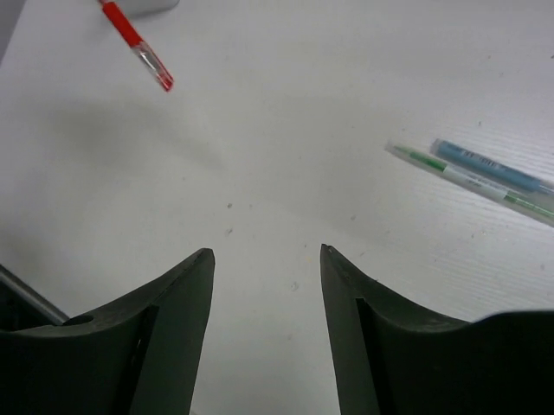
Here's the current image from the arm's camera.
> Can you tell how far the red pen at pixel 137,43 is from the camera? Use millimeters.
It's 225 millimeters away.
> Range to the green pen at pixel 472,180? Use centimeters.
Maybe 27.4 centimeters.
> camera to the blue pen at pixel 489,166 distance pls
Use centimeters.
26.4 centimeters or so.
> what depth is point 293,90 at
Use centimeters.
Roughly 35.0 centimeters.
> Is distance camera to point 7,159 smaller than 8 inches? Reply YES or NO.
NO
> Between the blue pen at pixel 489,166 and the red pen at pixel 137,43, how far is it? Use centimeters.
I get 27.2 centimeters.
